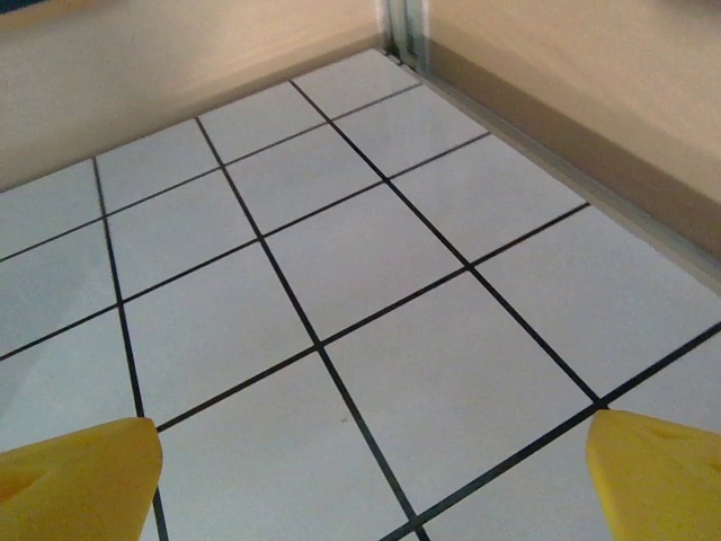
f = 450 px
the spot at column 483, row 130 vs the spot at column 410, row 340 depth delta (inches):
4
the spot at column 293, row 174 z distance from camera (inches):
14
measured distance the spot at column 410, row 340 to the spot at column 293, row 174 (inches):
7
dist the spot at column 232, row 195 to the spot at column 483, row 130 (inches):
8
farther from lens, the spot at column 26, row 25 or the spot at column 27, row 522:
spot at column 26, row 25
farther from viewpoint the spot at column 33, row 132 vs the spot at column 232, row 195:
spot at column 33, row 132
